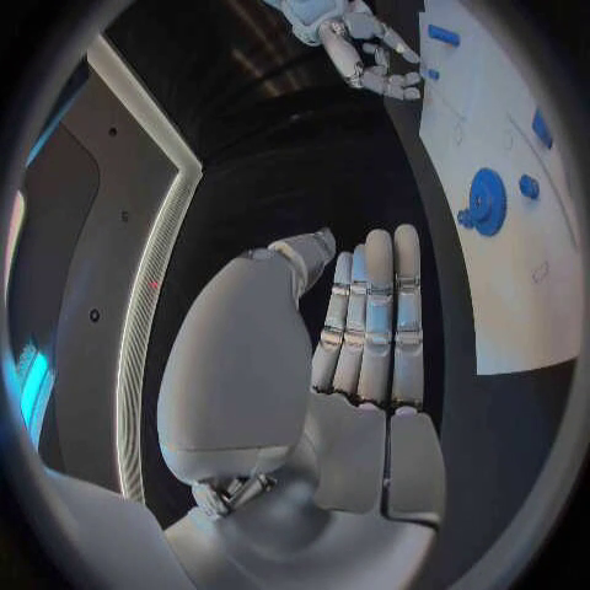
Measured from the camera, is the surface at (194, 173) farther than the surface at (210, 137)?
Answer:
Yes.
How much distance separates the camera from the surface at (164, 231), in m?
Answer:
Depth: 1.056m.
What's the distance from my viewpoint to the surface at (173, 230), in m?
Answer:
About 1.114m from the camera.
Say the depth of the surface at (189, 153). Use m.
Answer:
I'd estimate 1.115m.
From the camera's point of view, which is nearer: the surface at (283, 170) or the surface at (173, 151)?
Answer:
Pretty sure it's the surface at (283, 170).
